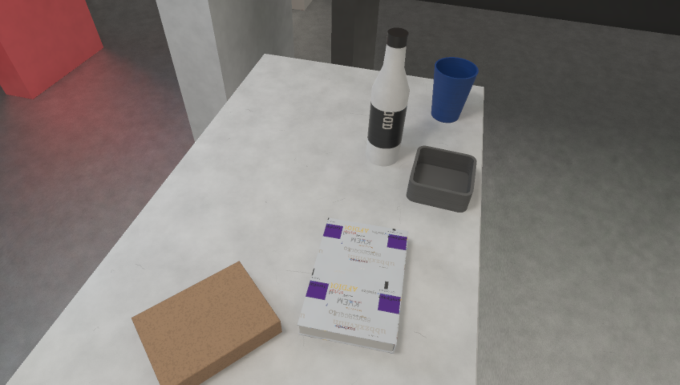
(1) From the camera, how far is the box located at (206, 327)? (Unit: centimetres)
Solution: It's about 50.2 cm away.
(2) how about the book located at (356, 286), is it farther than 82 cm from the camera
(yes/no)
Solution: no
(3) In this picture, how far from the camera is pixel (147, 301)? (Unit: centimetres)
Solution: Close to 55.7 cm.
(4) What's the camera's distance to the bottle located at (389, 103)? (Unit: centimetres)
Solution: It's 66.1 cm away.
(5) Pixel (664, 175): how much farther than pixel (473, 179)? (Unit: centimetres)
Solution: 129.0 cm behind.
